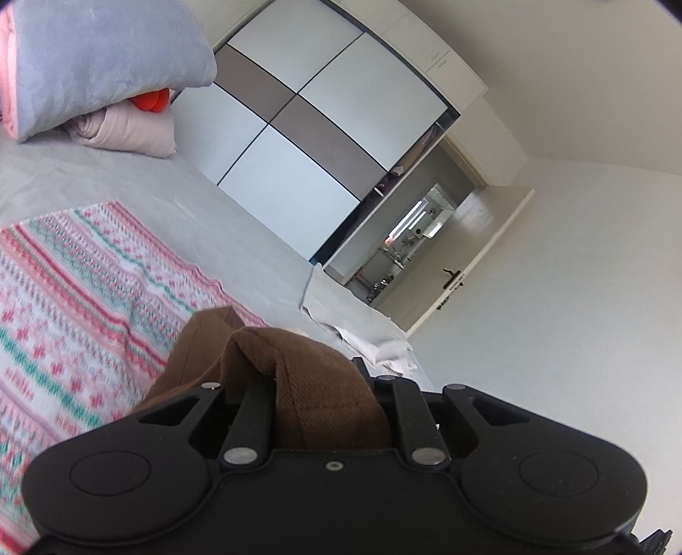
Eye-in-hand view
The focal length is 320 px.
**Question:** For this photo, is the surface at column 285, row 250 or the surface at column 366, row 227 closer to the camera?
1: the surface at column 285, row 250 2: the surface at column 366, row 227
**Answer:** 1

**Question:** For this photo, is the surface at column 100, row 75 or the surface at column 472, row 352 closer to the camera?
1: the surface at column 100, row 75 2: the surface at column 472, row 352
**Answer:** 1

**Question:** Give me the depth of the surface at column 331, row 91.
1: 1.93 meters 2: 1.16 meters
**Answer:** 1

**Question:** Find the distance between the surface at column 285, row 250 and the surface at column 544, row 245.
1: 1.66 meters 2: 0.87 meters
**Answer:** 1

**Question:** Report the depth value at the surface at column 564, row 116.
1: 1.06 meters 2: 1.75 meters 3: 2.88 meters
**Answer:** 2

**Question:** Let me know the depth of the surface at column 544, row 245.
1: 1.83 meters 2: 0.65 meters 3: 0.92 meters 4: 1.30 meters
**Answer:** 1

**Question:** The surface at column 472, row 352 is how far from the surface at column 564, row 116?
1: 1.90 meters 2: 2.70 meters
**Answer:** 1

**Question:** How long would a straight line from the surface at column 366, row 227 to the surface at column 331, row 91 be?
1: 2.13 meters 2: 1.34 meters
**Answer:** 1

